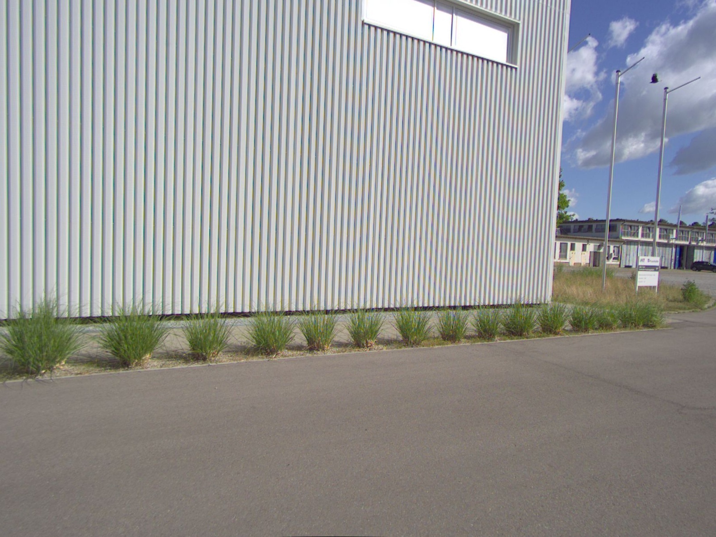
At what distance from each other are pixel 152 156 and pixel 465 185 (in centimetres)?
661

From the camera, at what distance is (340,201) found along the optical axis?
341 inches

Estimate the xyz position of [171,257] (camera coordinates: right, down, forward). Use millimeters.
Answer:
(-3083, -171, 7142)

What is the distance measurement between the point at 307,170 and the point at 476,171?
14.1ft

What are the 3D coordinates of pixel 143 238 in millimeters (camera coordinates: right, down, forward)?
(-3486, -475, 6980)

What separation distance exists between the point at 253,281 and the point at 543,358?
4847mm

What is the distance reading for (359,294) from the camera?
354 inches

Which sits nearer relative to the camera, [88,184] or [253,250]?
[88,184]

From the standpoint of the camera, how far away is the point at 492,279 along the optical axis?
1080 cm

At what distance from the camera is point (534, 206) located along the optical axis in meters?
11.4

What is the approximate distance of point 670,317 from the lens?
10594 millimetres

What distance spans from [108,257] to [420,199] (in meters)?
6.13

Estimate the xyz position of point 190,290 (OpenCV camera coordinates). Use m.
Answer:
(-2.85, 0.35, 7.35)

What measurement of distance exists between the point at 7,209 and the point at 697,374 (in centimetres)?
947

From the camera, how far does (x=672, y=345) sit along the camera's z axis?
741 centimetres

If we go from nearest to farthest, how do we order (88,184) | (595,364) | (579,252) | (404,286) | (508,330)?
(595,364) < (88,184) < (508,330) < (404,286) < (579,252)

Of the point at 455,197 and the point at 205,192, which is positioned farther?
the point at 455,197

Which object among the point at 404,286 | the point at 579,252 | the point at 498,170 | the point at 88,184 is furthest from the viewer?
the point at 579,252

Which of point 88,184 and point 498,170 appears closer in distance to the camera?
point 88,184

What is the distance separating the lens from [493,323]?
24.2ft

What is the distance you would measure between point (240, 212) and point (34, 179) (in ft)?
9.99

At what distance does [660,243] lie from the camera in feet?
257

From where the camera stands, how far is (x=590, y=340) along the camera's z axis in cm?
760
